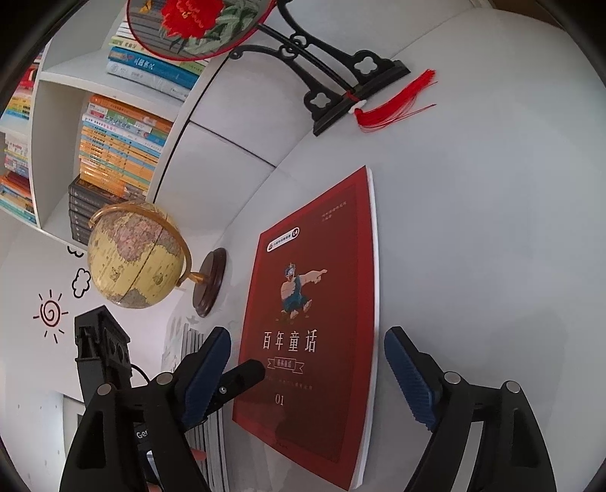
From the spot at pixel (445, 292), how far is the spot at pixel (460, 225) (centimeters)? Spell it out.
Four centimetres.
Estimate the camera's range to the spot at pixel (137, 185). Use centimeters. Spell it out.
Thirty-nine centimetres.
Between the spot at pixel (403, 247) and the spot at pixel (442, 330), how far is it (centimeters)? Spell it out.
Six centimetres.
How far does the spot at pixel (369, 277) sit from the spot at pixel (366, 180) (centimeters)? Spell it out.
Eight centimetres.
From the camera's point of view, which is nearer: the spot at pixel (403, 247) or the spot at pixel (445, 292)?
The spot at pixel (445, 292).
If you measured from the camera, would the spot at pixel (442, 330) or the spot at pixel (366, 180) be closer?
The spot at pixel (442, 330).
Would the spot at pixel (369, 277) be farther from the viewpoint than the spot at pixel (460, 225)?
Yes.
